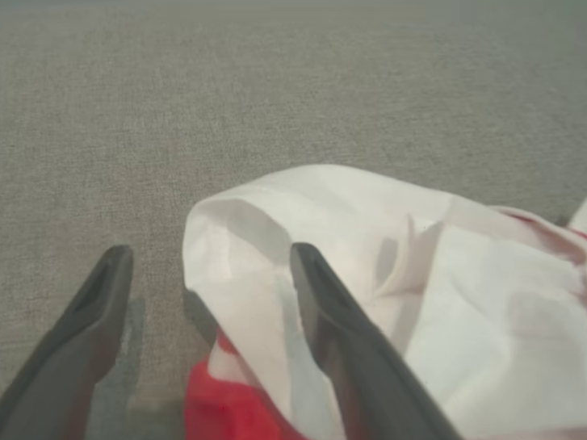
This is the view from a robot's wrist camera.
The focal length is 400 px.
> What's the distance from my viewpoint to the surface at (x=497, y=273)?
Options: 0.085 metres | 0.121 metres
0.121 metres
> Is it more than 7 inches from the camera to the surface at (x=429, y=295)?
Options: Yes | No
No
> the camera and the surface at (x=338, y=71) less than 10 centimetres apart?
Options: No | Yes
No
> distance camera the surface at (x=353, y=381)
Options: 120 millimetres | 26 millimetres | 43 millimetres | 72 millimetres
72 millimetres
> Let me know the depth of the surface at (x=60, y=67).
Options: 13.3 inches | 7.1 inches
7.1 inches
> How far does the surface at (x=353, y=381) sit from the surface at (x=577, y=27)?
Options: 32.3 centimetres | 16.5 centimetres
32.3 centimetres
